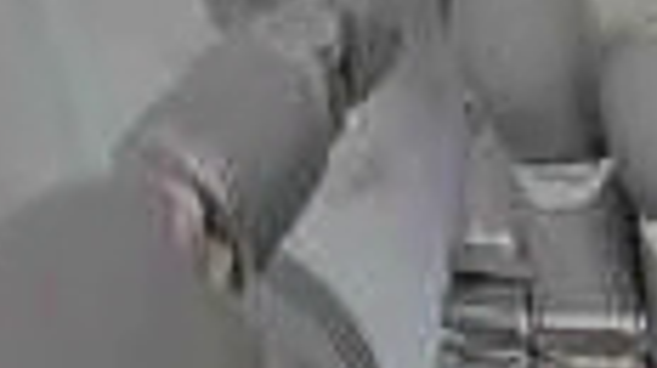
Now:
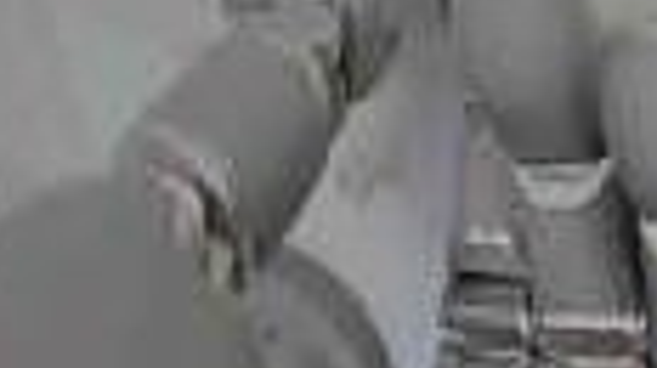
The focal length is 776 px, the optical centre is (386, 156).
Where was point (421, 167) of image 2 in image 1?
[412, 174]
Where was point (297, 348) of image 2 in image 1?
[285, 354]
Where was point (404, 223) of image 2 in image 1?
[394, 230]
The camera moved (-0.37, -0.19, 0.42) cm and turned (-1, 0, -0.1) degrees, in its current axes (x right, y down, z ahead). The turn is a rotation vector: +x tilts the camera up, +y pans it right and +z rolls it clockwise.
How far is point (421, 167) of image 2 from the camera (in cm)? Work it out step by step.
Match in image 1: (412, 174)
Lens distortion: small
Without the rotation = (412, 174) rotated by (1, 0, 0.1) degrees = (412, 160)
Shift in x = 412 - 421 = -9 px, too small to triangulate
Depth ≈ 17.4 cm
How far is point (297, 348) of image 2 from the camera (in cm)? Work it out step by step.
Match in image 1: (285, 354)
Lens distortion: too large to triangulate
Depth ≈ 20.9 cm
